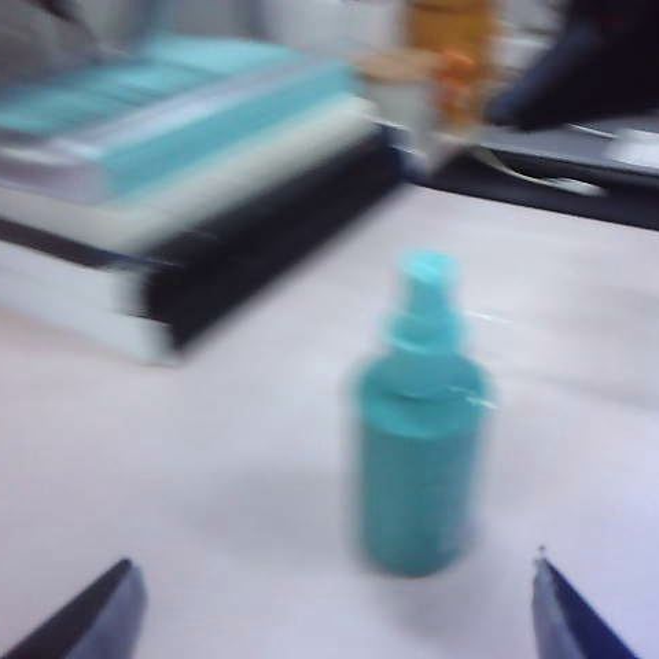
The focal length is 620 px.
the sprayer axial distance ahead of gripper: 7.6 cm.
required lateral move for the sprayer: Right.
